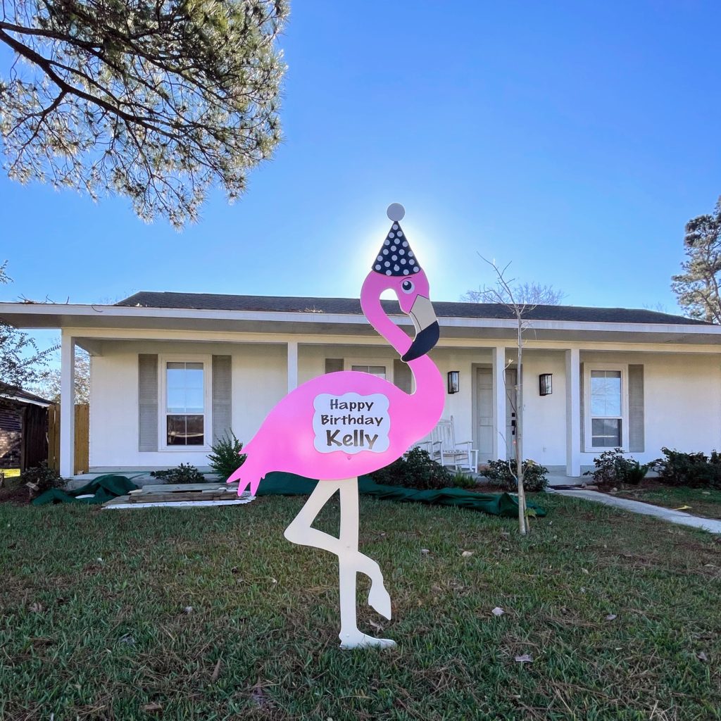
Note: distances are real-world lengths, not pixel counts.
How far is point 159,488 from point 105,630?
4556mm

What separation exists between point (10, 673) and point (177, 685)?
0.88m

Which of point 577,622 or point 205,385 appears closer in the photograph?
point 577,622

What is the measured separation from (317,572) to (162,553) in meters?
1.56

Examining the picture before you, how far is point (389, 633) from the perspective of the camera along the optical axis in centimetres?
280

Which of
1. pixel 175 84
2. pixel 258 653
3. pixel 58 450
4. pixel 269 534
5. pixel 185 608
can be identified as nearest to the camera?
pixel 258 653

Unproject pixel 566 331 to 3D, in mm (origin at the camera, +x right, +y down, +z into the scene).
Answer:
(3756, -533, 8391)

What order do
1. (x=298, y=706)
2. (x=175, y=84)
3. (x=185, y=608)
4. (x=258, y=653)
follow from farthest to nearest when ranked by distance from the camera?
(x=175, y=84)
(x=185, y=608)
(x=258, y=653)
(x=298, y=706)

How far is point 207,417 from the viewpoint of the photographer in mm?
9156

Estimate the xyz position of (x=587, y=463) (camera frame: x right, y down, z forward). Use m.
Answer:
(4.96, 2.25, 10.05)

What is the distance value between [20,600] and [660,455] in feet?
37.8

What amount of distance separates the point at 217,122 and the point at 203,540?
5886mm

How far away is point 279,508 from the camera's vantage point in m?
6.12

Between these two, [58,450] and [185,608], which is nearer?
[185,608]

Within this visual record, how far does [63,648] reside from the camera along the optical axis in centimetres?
259

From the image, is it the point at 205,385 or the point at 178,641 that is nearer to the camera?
the point at 178,641

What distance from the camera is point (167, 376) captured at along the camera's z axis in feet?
30.0

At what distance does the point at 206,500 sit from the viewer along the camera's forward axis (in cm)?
678

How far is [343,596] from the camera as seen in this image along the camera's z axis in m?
2.65

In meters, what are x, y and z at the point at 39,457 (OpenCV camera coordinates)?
(-6.57, 1.98, 9.41)

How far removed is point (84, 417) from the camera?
9.06 metres

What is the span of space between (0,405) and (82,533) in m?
5.33

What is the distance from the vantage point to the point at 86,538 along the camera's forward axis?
4730 mm
